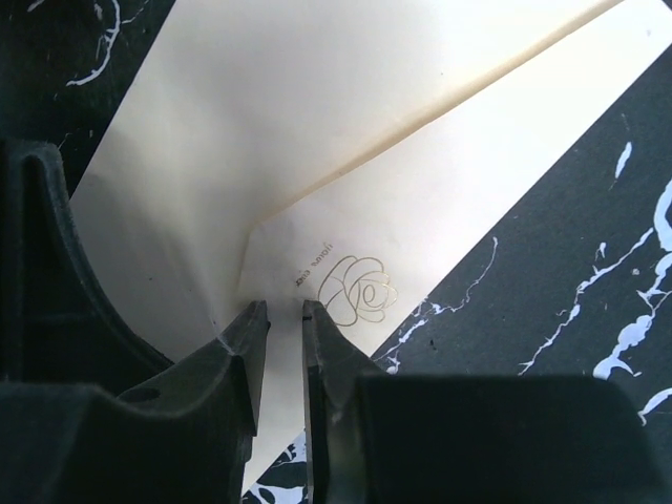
Work out how far the spot at column 42, row 107 is from the camera's viewpoint. Use m. Leave out the unit.
=> 0.126
Work out how far the spot at column 442, row 258 is from the camera's viewpoint. Use m. Leave out the unit.
=> 0.149
Work out how far the spot at column 63, row 285 is from the camera's viewpoint. Use m. Leave out the unit.
=> 0.095
Work out how far the spot at column 368, row 340 is from the camera's viewpoint. Use m. Leave out the unit.
=> 0.159
Work out how far the spot at column 214, row 71 is from the camera's viewpoint. Use m. Leave out the unit.
=> 0.126
